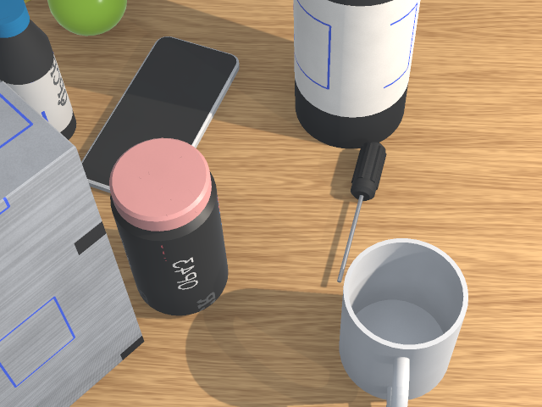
The screwdriver @ column 364, row 184 to point column 531, row 191, how far? -> It comes to 128 millimetres.
Measured from the camera, is the phone @ column 163, row 103 farther than the jar @ column 170, row 225? -> Yes.
camera to the screwdriver @ column 364, row 184 distance pls -> That's 684 millimetres.
Quick sanity check: point column 531, row 191 more than 1600 millimetres out from the camera? -> No.
dist point column 132, row 348 to the jar @ column 170, row 225? -> Around 126 millimetres.
Need depth of point column 87, row 362 from the camera. -> That's 598 millimetres.
